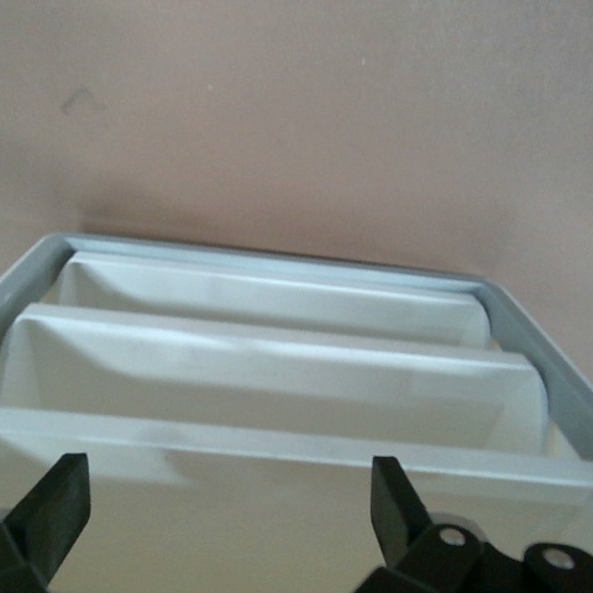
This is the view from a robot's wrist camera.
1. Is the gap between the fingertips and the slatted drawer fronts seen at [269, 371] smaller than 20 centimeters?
Yes.
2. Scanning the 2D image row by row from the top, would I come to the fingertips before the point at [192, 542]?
Yes.
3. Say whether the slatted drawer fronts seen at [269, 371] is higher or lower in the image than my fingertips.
Higher.
